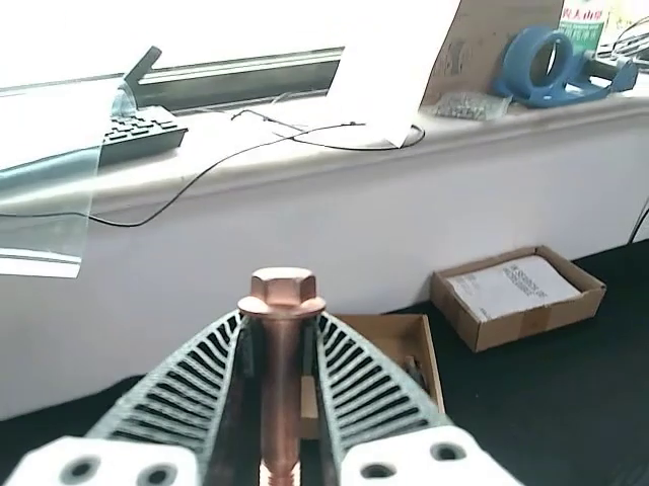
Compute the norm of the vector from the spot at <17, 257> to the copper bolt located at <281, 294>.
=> about 384 millimetres
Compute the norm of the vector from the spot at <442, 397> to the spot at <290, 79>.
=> about 478 millimetres
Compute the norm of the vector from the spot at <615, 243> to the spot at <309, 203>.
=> about 574 millimetres
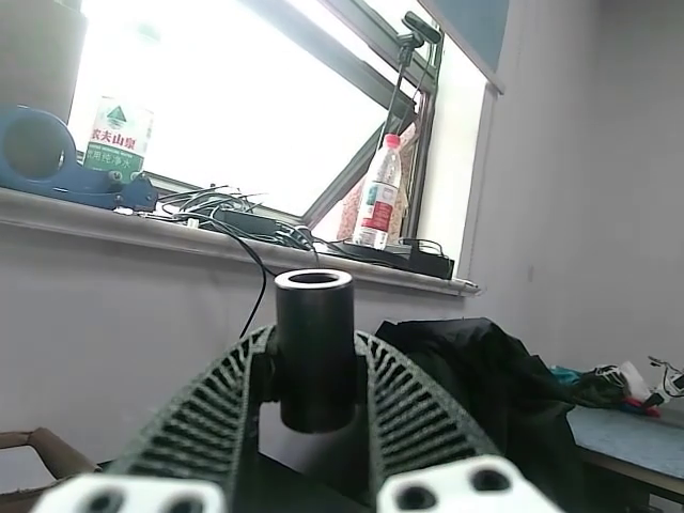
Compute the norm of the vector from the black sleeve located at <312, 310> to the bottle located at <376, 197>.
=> about 865 millimetres
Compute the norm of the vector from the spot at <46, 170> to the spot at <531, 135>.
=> about 1408 millimetres
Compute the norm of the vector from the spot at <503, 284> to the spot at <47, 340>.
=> about 1249 millimetres
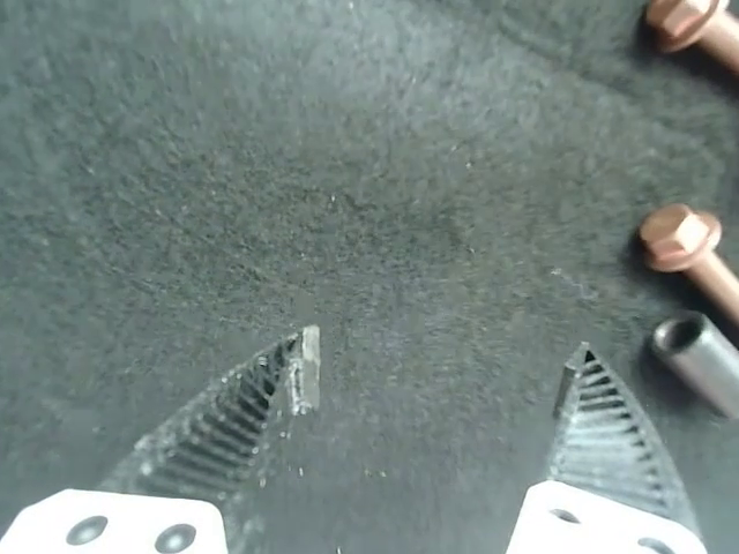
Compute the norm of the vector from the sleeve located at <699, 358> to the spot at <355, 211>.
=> about 98 millimetres
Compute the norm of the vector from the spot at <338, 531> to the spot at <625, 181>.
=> about 124 millimetres
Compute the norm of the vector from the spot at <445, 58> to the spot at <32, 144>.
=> about 99 millimetres
